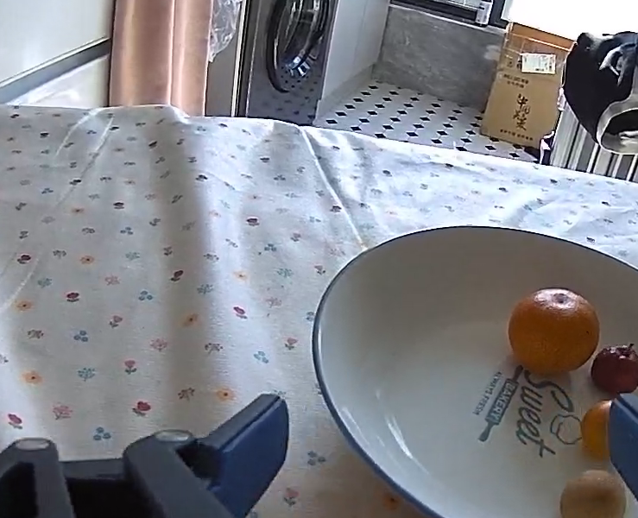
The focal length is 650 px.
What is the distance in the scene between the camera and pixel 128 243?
351mm

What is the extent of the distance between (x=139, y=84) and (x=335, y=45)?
121.6cm

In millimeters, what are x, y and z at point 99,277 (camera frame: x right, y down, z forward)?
(-115, 10, 323)

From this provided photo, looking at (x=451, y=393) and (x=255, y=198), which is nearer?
(x=451, y=393)

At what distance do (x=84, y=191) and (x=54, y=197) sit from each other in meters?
0.02

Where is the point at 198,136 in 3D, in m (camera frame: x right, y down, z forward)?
(-0.087, -0.084, 0.442)

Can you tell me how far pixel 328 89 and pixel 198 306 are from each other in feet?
7.10

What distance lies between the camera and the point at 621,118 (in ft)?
3.65

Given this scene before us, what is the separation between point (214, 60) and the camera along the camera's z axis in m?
1.59

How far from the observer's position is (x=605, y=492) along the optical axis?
20.7 cm

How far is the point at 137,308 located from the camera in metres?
0.31

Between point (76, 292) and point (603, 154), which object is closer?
point (76, 292)

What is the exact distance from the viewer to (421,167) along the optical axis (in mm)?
480

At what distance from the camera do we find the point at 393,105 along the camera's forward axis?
2.61m

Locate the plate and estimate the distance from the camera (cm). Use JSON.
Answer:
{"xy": [370, 299], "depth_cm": 28.8}

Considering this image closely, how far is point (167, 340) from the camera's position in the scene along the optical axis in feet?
0.96

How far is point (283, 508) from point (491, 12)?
2.75m

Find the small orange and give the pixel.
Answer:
[595,427]

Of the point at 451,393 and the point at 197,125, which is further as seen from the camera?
the point at 197,125
